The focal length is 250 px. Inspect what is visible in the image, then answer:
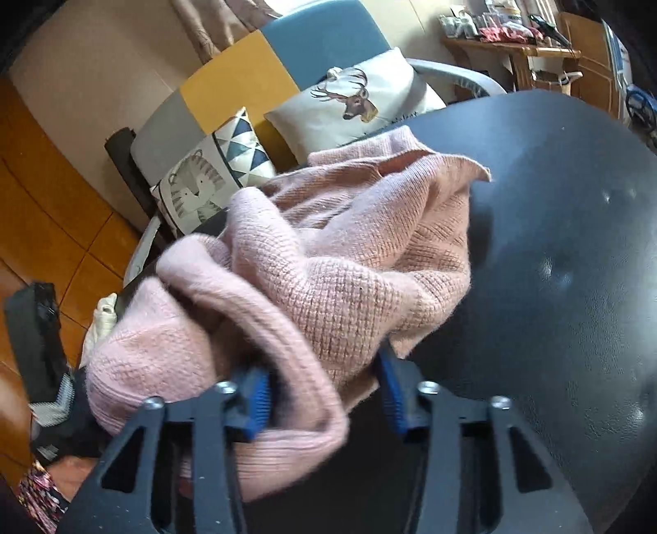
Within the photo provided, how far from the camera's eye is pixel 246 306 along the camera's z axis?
0.10 metres

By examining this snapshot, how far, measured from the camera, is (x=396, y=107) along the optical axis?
23.16 inches

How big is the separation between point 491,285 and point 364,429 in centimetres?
12.5

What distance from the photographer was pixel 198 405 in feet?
0.24

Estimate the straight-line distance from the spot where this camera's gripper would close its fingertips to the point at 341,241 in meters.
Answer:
0.06

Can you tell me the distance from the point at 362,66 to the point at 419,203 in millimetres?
769

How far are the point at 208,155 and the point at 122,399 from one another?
2.810 ft

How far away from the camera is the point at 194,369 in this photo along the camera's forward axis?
0.10 meters

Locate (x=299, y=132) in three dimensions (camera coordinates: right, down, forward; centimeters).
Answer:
(-7.1, -42.2, 66.2)

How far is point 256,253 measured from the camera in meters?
0.11

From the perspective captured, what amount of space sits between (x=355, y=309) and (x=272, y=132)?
840 mm

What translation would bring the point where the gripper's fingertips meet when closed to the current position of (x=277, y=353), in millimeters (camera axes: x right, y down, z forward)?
(-19, -6, -35)

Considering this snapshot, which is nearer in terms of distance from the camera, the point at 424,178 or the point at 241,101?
the point at 424,178

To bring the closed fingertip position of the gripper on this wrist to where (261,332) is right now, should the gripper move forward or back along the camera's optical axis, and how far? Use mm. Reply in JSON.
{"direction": "back", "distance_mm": 33}

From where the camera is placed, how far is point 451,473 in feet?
0.14

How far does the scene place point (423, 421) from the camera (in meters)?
0.07

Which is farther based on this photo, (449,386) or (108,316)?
(108,316)

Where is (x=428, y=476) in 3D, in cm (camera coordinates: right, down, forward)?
(2.6, 5.0, 4.4)

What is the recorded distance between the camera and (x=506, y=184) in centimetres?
18.0

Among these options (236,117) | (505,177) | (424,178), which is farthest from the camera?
(236,117)

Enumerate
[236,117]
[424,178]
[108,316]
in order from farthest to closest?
1. [236,117]
2. [108,316]
3. [424,178]

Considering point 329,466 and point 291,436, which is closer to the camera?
point 291,436

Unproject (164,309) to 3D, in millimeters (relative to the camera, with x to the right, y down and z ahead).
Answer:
(-77, 17, 104)

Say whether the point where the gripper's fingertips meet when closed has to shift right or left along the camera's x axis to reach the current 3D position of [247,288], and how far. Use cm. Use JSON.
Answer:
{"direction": "left", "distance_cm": 3.3}

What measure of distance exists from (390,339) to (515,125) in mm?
331

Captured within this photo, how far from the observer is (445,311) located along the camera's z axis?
125 mm

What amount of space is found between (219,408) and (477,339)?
0.14 meters
